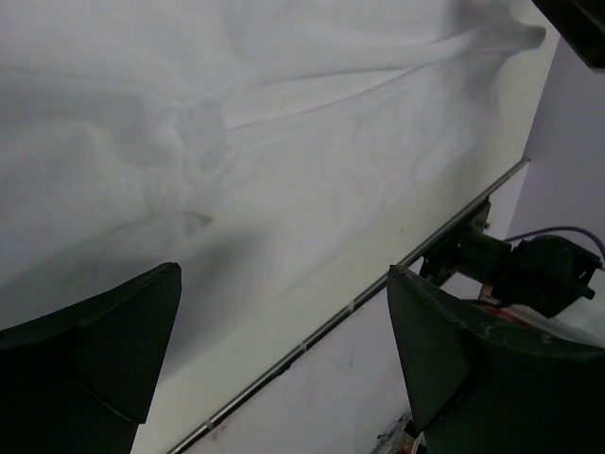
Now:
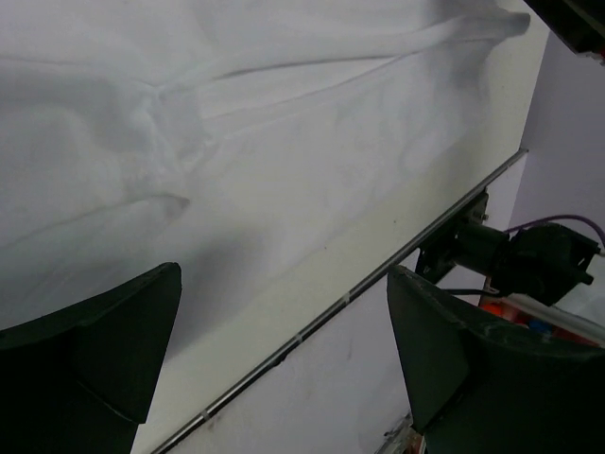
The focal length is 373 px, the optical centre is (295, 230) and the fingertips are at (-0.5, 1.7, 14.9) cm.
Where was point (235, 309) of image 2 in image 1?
[242, 316]
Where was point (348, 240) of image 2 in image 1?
[356, 250]
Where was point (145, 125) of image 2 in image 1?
[170, 141]
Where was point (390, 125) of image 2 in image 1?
[404, 136]
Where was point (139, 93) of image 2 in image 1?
[166, 109]
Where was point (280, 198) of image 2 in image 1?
[294, 208]
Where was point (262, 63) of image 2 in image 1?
[286, 75]
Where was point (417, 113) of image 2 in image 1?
[429, 123]
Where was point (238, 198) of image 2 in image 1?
[254, 208]
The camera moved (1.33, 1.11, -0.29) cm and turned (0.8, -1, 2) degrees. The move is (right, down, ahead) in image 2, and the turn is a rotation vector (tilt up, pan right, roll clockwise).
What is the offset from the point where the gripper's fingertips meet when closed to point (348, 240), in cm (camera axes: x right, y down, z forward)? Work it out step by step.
Match in image 1: (356, 250)
Lens distortion: small
Corrected for the turn = (356, 250) rotated by (-0.8, 1, -2) degrees = (364, 253)
Shift in x = 364 − 348 = 16 px
Pixels from centre = 364 − 295 = 69 px
Depth = (focal length × move right − pixels from centre × move ahead) ÷ shift = (373 × 1.33 − 69 × (-0.29)) ÷ 16 = (496.09 − (-20.01)) ÷ 16 = 516.1 ÷ 16 = 32.3 cm
Right of the camera = (x − centre x) × depth ÷ focal length = (348 − 295) × 32.3 ÷ 373 = 4.6 cm
Down from the camera = (y − centre y) × depth ÷ focal length = (240 − 230) × 32.3 ÷ 373 = 0.9 cm
From the fingertips = (right, down, depth) − fingertips = (4.6, 0.9, 32.3) − (-0.5, 1.7, 14.9) = (5.1, -0.8, 17.4) cm
Is that point where the fingertips would close? no
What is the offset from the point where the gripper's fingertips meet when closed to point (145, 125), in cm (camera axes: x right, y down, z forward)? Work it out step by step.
Match in image 1: (170, 141)
Lens distortion: small
Corrected for the turn = (170, 141) rotated by (-0.8, 1, -2) degrees = (175, 151)
Shift in x = 175 − 145 = 30 px
Pixels from centre = 175 − 295 = -120 px
Depth = (focal length × move right − pixels from centre × move ahead) ÷ shift = (373 × 1.33 − (-120) × (-0.29)) ÷ 30 = (496.09 − 34.8) ÷ 30 = 461.29 ÷ 30 = 15.4 cm
Right of the camera = (x − centre x) × depth ÷ focal length = (145 − 295) × 15.4 ÷ 373 = -6.2 cm
Down from the camera = (y − centre y) × depth ÷ focal length = (125 − 230) × 15.4 ÷ 373 = -4.3 cm
From the fingertips = (right, down, depth) − fingertips = (-6.2, -4.3, 15.4) − (-0.5, 1.7, 14.9) = (-5.7, -6.0, 0.5) cm
Is that point where the fingertips would close? no
